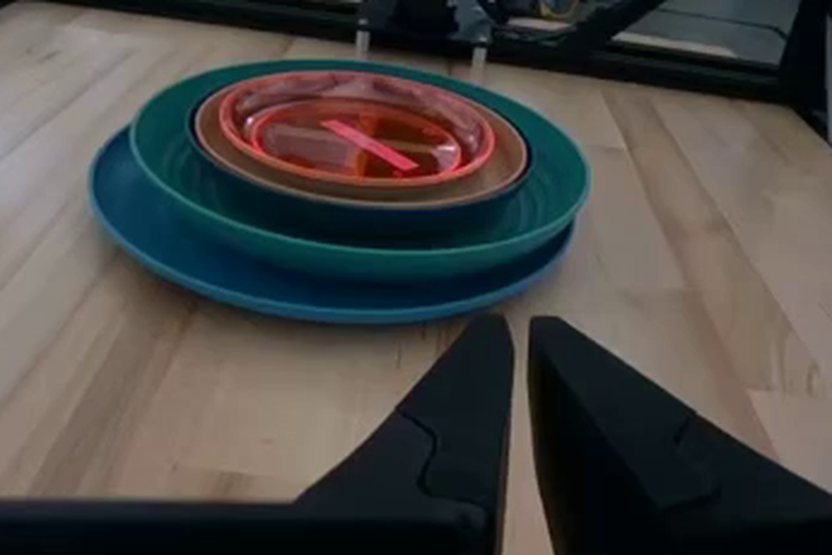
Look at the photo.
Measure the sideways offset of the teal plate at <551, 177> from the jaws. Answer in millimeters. Right: 43 mm
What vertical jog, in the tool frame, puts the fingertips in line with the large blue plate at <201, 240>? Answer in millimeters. Down: 75 mm
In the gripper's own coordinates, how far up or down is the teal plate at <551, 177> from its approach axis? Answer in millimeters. Down: 74 mm
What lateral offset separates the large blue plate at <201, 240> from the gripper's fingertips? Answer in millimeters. Left: 129 mm
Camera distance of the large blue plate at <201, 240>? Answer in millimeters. 361 mm
